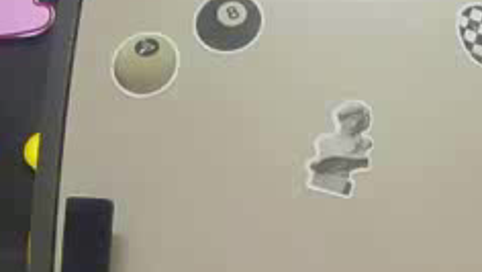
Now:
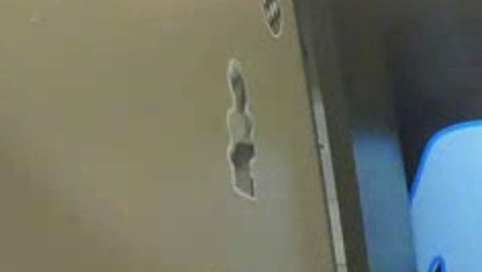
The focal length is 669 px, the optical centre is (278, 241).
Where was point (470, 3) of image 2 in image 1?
out of view
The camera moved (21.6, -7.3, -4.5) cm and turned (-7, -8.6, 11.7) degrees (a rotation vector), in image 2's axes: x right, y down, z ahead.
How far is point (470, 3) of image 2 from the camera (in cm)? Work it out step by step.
In image 1: out of view, so can't triangulate
Depth by eye ~ 75.5 cm
